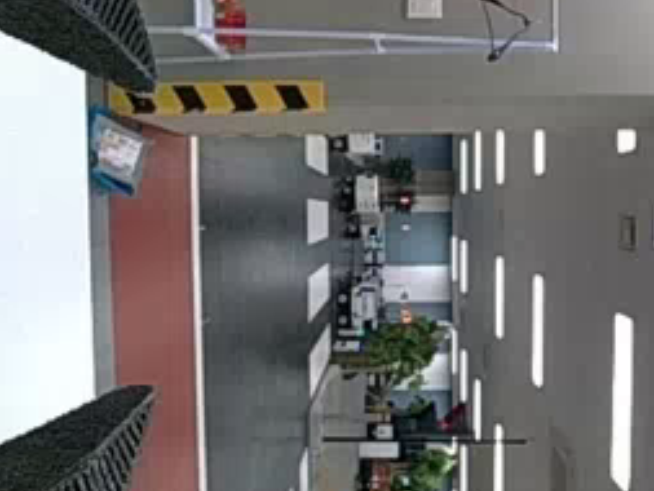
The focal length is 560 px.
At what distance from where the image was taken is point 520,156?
7292 millimetres

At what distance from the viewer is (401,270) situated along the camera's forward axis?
12.18 metres

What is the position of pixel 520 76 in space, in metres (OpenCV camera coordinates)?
(0.691, -0.604, 1.927)

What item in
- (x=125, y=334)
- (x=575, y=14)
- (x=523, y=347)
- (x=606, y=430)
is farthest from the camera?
(x=523, y=347)

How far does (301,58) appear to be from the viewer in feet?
6.60

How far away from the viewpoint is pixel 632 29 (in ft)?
6.09

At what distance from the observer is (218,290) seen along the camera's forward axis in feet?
11.80

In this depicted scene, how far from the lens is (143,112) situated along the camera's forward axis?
2.17 meters

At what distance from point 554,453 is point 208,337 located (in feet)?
13.98

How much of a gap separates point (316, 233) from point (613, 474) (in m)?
4.63

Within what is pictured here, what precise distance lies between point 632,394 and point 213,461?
2868mm

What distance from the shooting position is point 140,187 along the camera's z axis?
2.54 meters

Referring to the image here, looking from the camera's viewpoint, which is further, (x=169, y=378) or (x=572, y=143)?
(x=572, y=143)

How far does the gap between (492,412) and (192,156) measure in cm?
806.3

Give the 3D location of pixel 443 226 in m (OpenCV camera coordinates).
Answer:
(2.533, -0.422, 11.953)

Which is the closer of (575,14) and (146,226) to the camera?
(575,14)

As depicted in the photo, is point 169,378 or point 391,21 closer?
point 391,21

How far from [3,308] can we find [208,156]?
121.31 inches

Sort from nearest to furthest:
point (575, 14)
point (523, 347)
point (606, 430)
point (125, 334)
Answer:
point (575, 14) < point (125, 334) < point (606, 430) < point (523, 347)

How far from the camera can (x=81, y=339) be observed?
47.3cm

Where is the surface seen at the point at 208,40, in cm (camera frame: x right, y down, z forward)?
(-36.9, -64.7, 178.9)

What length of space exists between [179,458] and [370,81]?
217.7 cm

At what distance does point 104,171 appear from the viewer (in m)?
1.99
